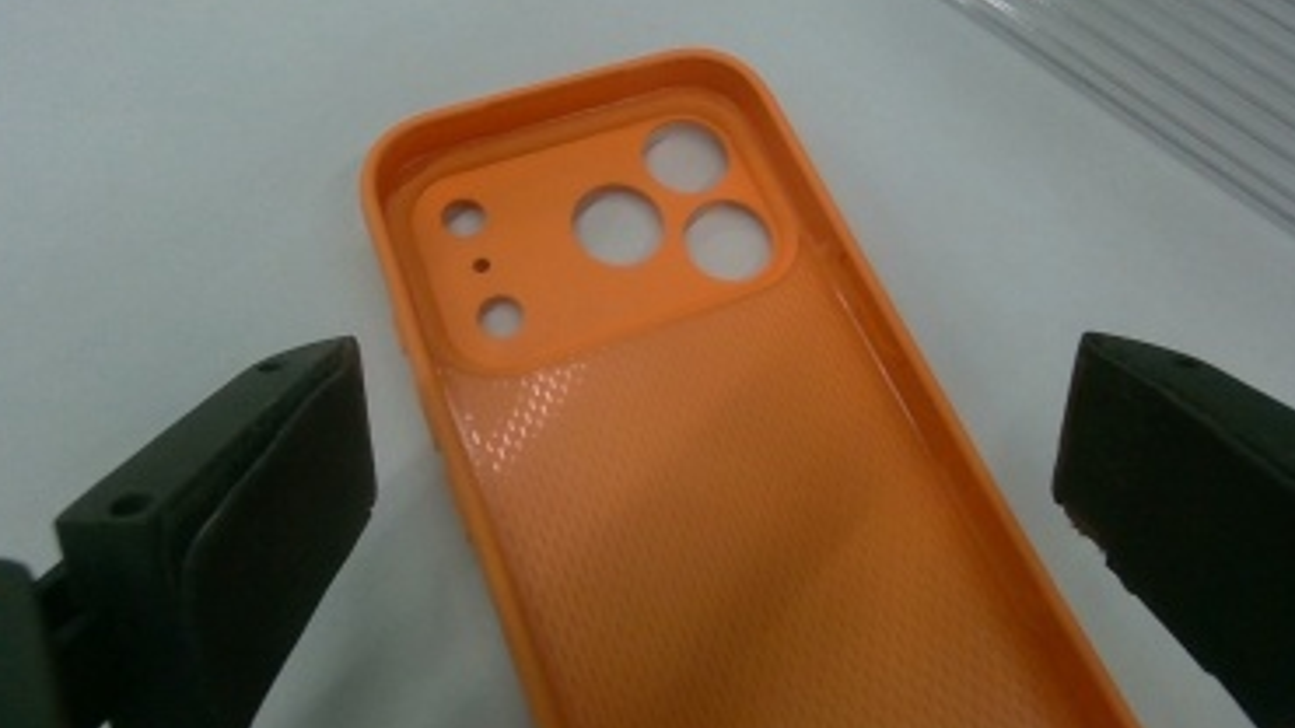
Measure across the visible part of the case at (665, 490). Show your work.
Real size: about 7.7 cm
Edge pixels: (492, 591), (913, 347)
Size in the image = sqrt((913 - 492)^2 + (591 - 347)^2) = 487 px
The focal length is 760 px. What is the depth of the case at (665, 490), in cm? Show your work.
Distance = focal length * real size / size in the image = 760 * 7.7 / 487 = 12.0 cm
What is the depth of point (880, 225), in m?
0.15
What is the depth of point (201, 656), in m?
0.06
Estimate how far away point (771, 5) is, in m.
0.17
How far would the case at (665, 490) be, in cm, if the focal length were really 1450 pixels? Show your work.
Distance = focal length * real size / size in the image = 1450 * 7.7 / 487 = 22.9 cm
